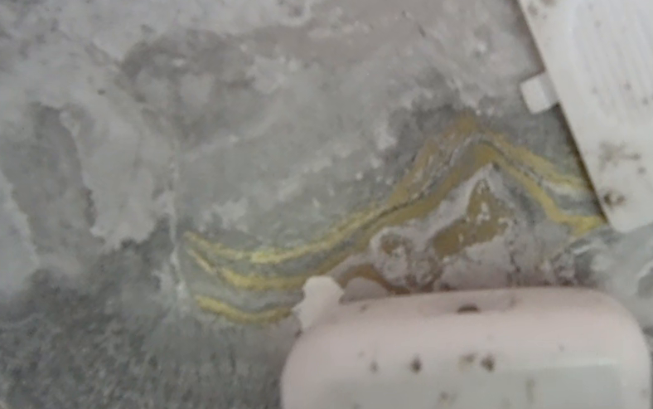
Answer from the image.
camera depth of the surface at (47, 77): 9.4 centimeters
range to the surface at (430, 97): 8.3 centimeters
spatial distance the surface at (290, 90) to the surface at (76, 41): 3.1 centimeters
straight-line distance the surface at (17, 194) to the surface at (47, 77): 1.8 centimeters
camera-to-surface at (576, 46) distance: 7.3 centimeters
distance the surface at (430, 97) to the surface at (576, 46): 2.3 centimeters
